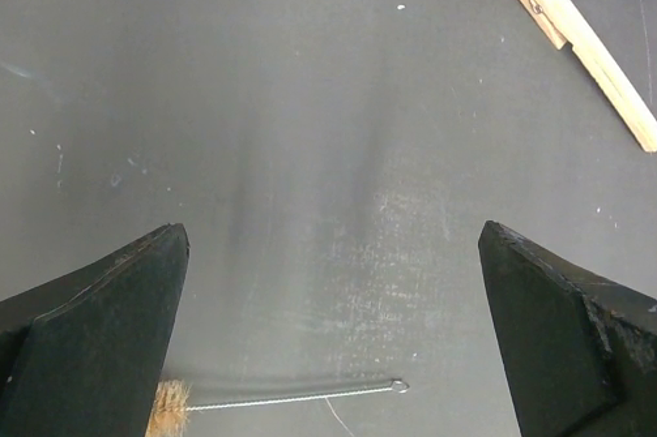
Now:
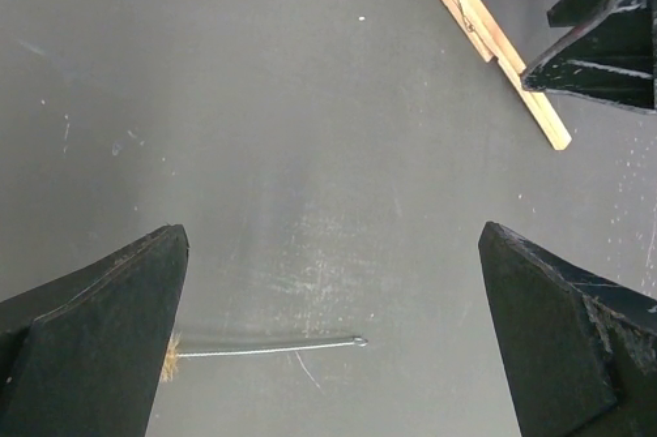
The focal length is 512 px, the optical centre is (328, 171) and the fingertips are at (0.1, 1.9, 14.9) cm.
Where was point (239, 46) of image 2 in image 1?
[253, 51]
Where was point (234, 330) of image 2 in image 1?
[254, 376]
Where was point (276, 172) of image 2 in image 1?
[300, 196]
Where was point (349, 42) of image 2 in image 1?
[385, 37]
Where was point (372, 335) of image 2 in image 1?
[415, 378]
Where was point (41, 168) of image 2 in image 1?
[34, 207]
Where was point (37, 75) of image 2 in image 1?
[24, 102]
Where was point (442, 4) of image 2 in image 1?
out of view
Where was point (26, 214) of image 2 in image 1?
[21, 258]
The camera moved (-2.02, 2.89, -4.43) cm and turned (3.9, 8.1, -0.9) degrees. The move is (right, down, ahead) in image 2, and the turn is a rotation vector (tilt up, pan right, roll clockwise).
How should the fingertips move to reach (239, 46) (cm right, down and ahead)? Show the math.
Match in image 1: (253, 51)
Lens distortion: small
Corrected for the turn = (253, 51) rotated by (-3.9, -8.1, 0.9) degrees = (180, 82)
Parallax in x = 180 - 239 = -59 px
Pixels from centre = 180 - 328 = -148 px
Depth = (focal length * move right - pixels from centre * move ahead) / parallax = (512 * (-2.02) - (-148) * (-4.43)) / (-59) = (-1034.24 - 655.64) / (-59) = -1689.88 / (-59) = 28.6 cm
Right of the camera = (x - centre x) * depth / focal length = (239 - 328) * 28.6 / 512 = -5.0 cm
Down from the camera = (y - centre y) * depth / focal length = (46 - 171) * 28.6 / 512 = -7.0 cm
Offset = (right, down, depth) - fingertips = (-5.0, -7.0, 28.6) - (0.1, 1.9, 14.9) = (-5.1, -8.9, 13.7) cm
Is that point where the fingertips would close? no
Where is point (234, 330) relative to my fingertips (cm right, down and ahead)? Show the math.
Match in image 1: (254, 376)
Lens distortion: small
Corrected for the turn = (254, 376) rotated by (-3.9, -8.1, 0.9) degrees = (171, 423)
Parallax in y = 423 - 330 = 93 px
Pixels from centre = 423 - 171 = 252 px
Depth = (focal length * move down - pixels from centre * move ahead) / parallax = (512 * 2.89 - 252 * (-4.43)) / 93 = (1479.68 - (-1116.36)) / 93 = 2596.04 / 93 = 27.9 cm
Right of the camera = (x - centre x) * depth / focal length = (234 - 328) * 27.9 / 512 = -5.1 cm
Down from the camera = (y - centre y) * depth / focal length = (330 - 171) * 27.9 / 512 = 8.7 cm
Offset = (right, down, depth) - fingertips = (-5.1, 8.7, 27.9) - (0.1, 1.9, 14.9) = (-5.2, 6.8, 13.0) cm
Is that point where the fingertips would close? no
